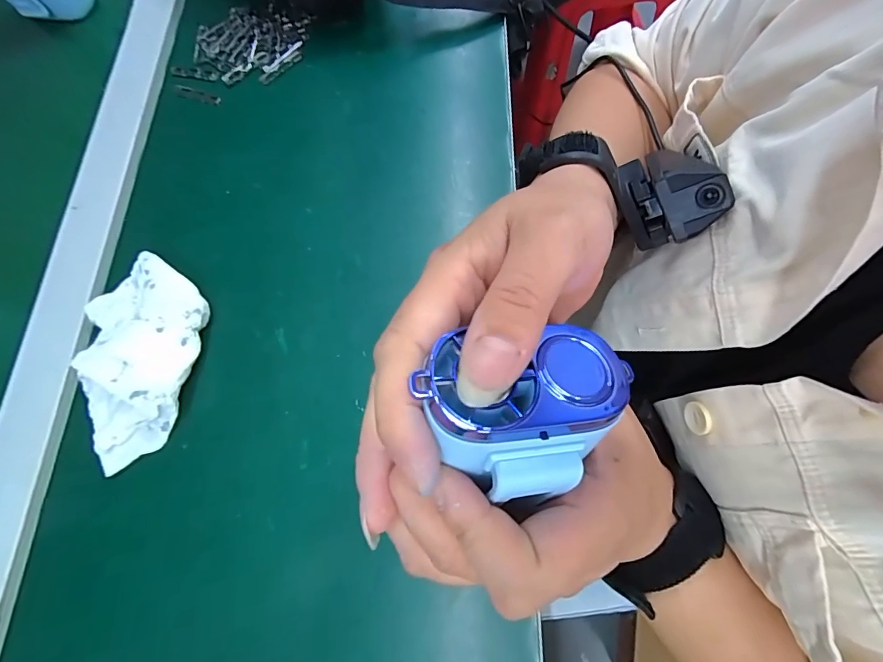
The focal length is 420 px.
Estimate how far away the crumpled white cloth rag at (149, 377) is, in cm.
27.0
